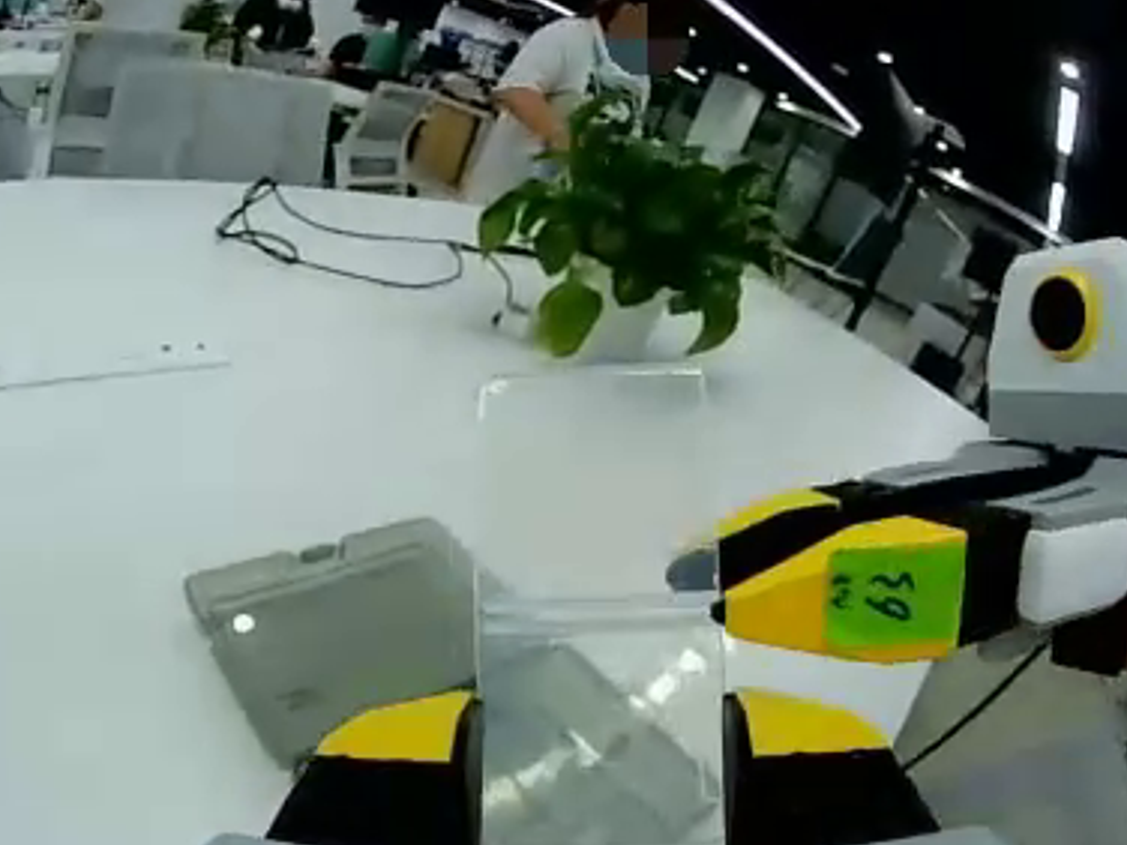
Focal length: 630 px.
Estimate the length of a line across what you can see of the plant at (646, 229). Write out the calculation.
True size ≈ 26.9 cm
Edges: (544, 339), (710, 162)
Size in pixels = sqrt((710 - 544)^2 + (339 - 162)^2) = 243 px
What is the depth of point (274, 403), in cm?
46.0
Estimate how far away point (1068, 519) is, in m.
0.105
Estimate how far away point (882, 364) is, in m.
1.527
